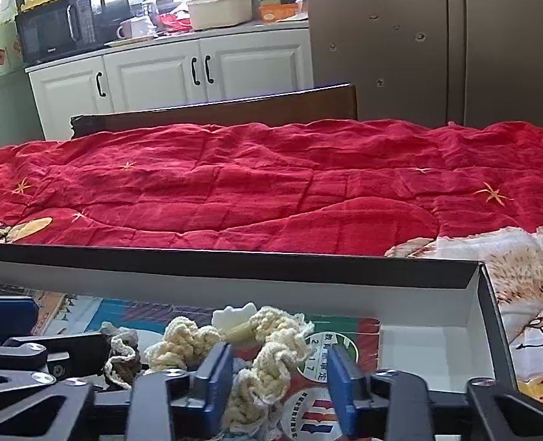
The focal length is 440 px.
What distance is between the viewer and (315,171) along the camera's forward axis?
38.3 cm

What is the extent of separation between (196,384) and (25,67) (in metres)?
2.234

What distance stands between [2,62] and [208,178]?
2001 mm

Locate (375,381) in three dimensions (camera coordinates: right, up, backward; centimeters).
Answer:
(2.4, -3.7, -9.5)

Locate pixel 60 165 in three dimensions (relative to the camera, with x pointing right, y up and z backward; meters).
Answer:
(-0.251, 0.068, -0.485)

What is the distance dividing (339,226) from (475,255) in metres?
0.095

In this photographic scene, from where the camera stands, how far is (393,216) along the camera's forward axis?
30.3 cm

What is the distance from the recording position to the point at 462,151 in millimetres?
379

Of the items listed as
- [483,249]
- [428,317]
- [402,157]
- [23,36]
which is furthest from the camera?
[23,36]

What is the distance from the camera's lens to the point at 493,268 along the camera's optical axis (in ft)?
0.776

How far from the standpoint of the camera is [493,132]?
41.0 centimetres

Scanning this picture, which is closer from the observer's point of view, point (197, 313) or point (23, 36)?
point (197, 313)

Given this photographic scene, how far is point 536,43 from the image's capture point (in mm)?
1030

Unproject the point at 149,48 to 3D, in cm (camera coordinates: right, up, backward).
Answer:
(-48.6, 69.2, -164.1)

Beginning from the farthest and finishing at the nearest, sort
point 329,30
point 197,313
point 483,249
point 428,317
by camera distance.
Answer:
point 329,30 → point 483,249 → point 197,313 → point 428,317

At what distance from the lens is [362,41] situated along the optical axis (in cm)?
115.8

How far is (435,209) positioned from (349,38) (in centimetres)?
99.9

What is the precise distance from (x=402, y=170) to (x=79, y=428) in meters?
0.344

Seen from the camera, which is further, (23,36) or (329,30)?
(23,36)

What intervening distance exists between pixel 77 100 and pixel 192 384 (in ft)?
6.565

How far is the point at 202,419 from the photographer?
0.282 feet

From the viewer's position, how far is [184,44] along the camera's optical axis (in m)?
1.612

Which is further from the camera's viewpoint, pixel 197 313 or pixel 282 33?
pixel 282 33
